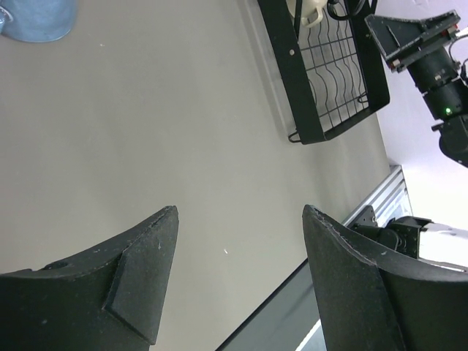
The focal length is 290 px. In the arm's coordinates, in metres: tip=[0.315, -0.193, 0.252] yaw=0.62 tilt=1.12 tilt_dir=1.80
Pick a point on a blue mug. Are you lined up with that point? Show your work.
Blue mug: at (36, 18)
Spot straight below the gripper: (119, 210)
Error right in the image ≈ -0.092 m
Error up in the image ≈ 0.170 m
Image right, in the arm's axes = (cos(yaw), sin(yaw)) = (cos(0.62), sin(0.62)) = (0.814, 0.581)
Image up, in the arm's axes = (-sin(yaw), cos(yaw)) = (-0.581, 0.814)
Move = error right * image right + error up * image up = -0.092 * (0.814, 0.581) + 0.170 * (-0.581, 0.814) = (-0.174, 0.085) m
New position = tip + move = (0.315, -0.193) + (-0.174, 0.085) = (0.141, -0.108) m
Length of the move = sqrt((-0.174)^2 + 0.085^2) = 0.194 m
Lined up (within 0.02 m)? 0.194 >= 0.02, so no
